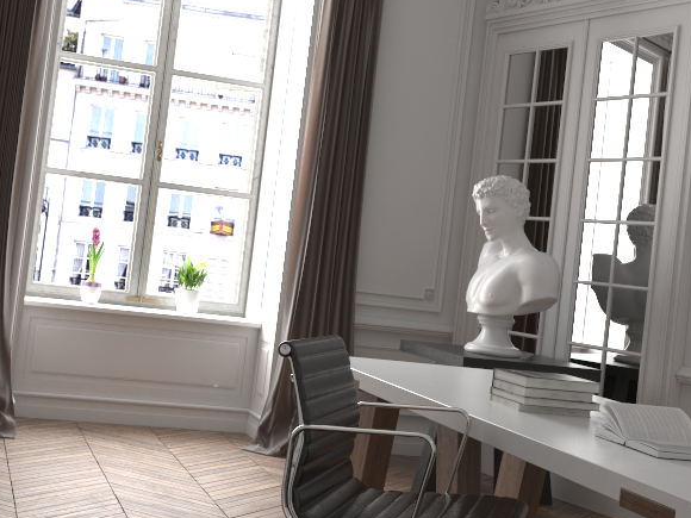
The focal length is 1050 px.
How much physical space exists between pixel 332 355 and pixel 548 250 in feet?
11.2

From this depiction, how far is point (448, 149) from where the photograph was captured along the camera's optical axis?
6.62m

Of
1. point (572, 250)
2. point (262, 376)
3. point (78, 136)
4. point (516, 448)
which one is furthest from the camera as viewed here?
point (78, 136)

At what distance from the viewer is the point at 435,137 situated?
6593mm

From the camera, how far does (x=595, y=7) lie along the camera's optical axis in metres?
5.91

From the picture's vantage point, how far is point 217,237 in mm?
9668

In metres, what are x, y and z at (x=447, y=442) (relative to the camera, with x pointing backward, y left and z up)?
(-3.97, -0.37, -0.67)

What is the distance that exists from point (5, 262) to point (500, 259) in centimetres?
266

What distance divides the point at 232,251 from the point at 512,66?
4.03 m

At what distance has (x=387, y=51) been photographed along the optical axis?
6465 millimetres

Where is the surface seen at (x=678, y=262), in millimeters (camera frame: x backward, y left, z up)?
(-5333, -1620, -12)

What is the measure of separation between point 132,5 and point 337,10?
3805mm

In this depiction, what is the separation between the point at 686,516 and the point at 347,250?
14.0 feet

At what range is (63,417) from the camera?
619 cm

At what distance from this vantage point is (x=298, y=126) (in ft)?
20.7

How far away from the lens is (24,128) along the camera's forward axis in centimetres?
560

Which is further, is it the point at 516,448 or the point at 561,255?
the point at 561,255

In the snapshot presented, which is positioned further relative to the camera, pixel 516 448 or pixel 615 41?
pixel 615 41

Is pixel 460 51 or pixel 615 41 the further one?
pixel 460 51

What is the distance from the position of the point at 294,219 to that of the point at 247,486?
5.63ft

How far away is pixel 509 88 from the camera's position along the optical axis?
641 cm

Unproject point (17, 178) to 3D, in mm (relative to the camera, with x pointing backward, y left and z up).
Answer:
(-5596, 1787, 440)

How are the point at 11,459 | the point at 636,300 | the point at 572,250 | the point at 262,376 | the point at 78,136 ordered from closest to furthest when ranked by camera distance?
the point at 11,459 < the point at 636,300 < the point at 572,250 < the point at 262,376 < the point at 78,136
